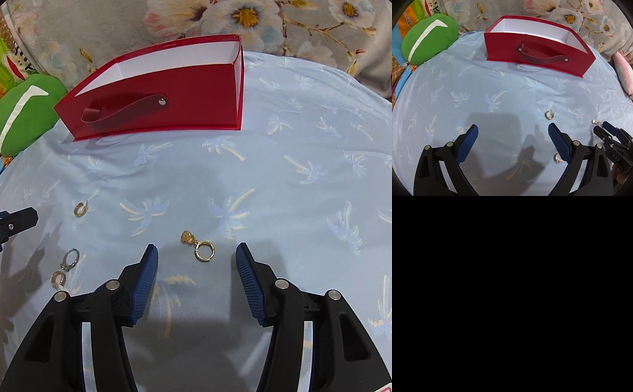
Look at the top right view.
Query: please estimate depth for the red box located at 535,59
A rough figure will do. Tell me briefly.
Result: 8 inches or so.
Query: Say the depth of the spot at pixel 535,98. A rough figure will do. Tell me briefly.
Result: 7 inches, roughly.
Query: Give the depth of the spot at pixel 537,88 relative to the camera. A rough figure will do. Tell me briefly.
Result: 8 inches from the camera.
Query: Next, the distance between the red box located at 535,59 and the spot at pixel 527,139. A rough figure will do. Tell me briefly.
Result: Roughly 7 inches in a straight line.
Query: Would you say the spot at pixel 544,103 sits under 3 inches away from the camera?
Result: no
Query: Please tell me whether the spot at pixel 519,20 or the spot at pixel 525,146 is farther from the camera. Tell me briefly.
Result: The spot at pixel 519,20 is the farther one.
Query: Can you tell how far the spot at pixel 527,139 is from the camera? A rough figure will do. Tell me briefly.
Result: Roughly 5 inches from the viewpoint.
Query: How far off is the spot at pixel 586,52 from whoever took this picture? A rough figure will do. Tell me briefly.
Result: It's roughly 7 inches from the lens.
